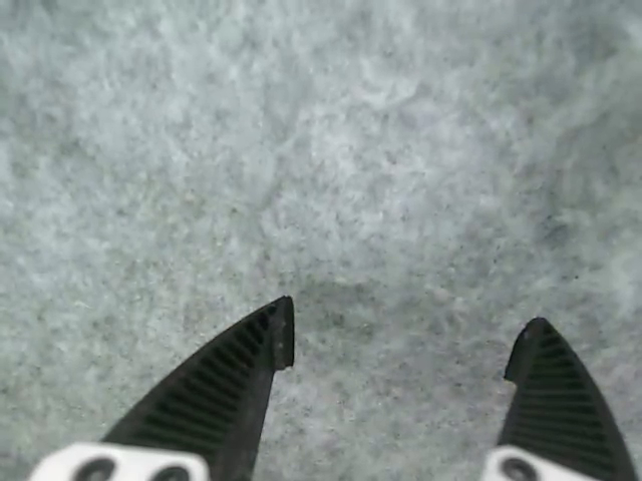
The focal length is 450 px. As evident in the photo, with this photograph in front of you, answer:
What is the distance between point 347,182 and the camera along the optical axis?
114mm

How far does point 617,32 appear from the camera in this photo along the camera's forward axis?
0.11 meters

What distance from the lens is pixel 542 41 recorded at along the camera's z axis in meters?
0.11

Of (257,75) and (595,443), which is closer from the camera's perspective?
(595,443)

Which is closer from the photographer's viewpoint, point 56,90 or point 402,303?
point 56,90

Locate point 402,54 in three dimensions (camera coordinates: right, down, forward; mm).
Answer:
(16, -43, 105)

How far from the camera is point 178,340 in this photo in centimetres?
12.6

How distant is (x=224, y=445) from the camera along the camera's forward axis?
0.263ft

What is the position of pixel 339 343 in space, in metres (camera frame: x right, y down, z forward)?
(0.002, 0.029, 0.130)

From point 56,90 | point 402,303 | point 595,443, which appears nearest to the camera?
point 595,443

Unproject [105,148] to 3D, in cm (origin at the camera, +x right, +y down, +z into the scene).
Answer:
(-5.4, -2.2, 10.8)

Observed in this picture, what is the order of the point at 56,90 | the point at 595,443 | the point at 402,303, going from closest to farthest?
the point at 595,443, the point at 56,90, the point at 402,303

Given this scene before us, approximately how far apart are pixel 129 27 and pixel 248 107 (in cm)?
3.0

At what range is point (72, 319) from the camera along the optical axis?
4.81 inches

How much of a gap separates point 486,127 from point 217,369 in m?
0.08

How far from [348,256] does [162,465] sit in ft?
0.22

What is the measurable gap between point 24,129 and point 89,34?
27 mm

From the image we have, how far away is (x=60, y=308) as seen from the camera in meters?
0.12

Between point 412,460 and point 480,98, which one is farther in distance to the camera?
point 412,460

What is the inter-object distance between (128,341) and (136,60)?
0.240 feet

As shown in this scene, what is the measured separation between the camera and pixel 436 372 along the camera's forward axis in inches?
5.33

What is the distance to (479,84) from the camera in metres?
0.11

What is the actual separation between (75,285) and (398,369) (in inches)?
3.62
